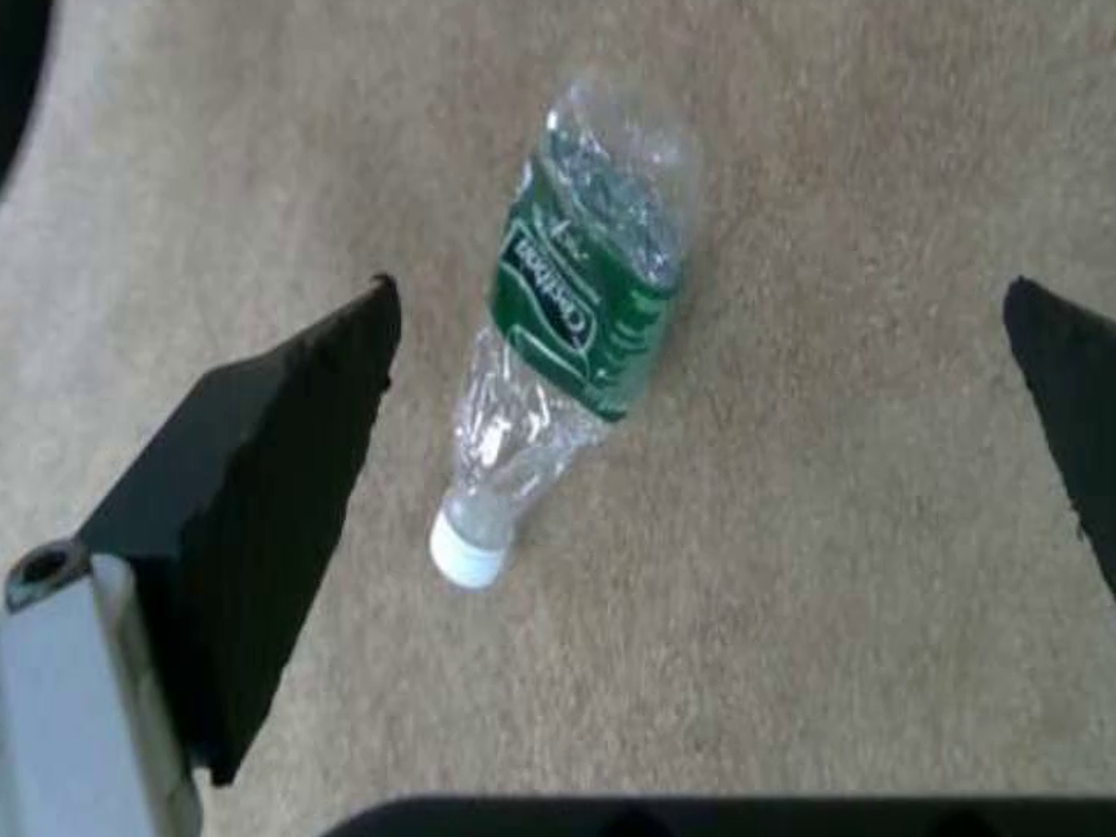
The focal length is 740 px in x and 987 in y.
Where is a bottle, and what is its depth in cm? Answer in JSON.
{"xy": [600, 222], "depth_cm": 26.8}
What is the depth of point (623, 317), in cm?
26.8
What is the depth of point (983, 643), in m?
0.225
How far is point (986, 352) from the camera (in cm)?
22.9
